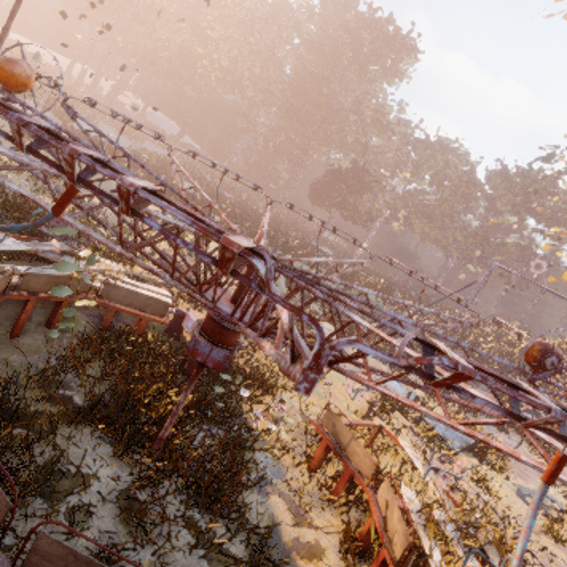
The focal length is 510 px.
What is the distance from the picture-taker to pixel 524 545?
2.40m

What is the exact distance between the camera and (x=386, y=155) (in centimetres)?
6542

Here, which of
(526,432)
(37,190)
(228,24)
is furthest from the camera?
(228,24)

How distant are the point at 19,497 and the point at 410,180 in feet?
248

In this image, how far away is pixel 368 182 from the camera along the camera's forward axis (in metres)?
48.9

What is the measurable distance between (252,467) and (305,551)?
52.5 inches

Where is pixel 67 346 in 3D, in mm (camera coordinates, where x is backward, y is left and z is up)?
(-8822, 3789, -1056)

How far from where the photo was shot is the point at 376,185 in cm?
5006

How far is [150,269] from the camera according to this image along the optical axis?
502 cm

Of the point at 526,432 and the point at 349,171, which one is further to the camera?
the point at 349,171

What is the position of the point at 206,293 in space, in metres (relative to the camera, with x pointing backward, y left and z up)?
(-6.78, 1.05, -0.10)

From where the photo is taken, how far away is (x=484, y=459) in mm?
17010

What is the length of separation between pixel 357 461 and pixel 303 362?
767cm

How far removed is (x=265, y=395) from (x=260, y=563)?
4474 mm

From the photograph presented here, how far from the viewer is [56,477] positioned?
6.47 meters

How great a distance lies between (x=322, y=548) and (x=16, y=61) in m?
8.00

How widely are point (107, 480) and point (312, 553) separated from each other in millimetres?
3192

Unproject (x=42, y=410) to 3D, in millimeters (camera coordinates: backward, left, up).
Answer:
(-6703, 3180, -1621)

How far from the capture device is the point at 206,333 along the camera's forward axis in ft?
22.8

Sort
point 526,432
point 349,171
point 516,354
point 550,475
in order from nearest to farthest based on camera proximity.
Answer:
point 550,475
point 526,432
point 516,354
point 349,171

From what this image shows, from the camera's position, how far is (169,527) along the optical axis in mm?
6416

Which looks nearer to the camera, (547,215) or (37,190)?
(37,190)
